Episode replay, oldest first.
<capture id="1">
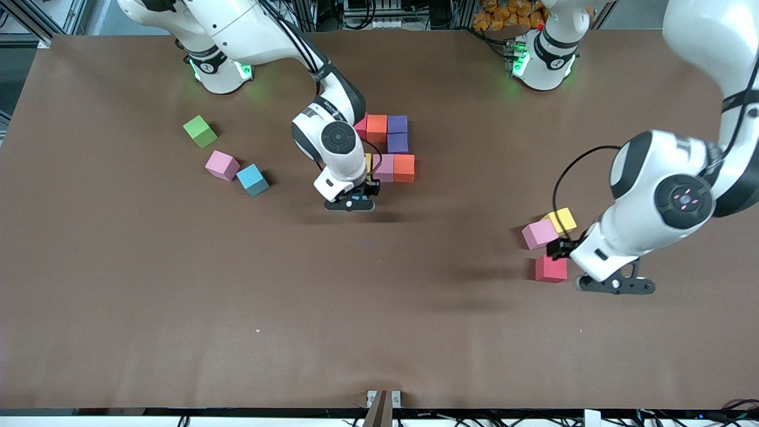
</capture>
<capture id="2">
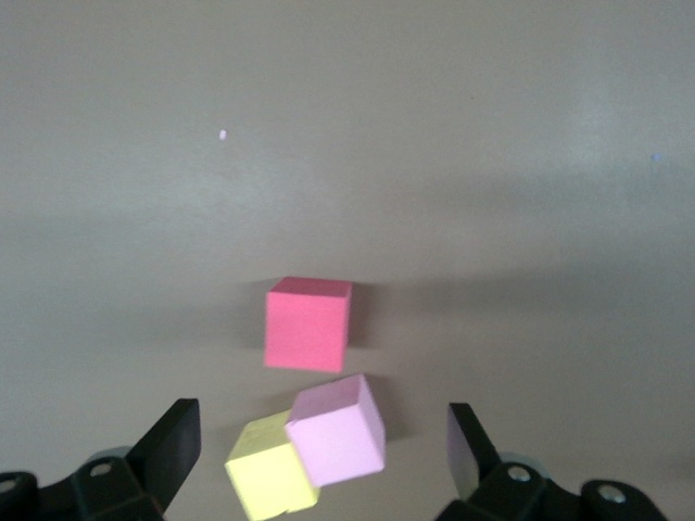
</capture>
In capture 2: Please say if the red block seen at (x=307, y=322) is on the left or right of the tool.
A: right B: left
B
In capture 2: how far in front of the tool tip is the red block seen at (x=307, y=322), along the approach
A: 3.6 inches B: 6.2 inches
B
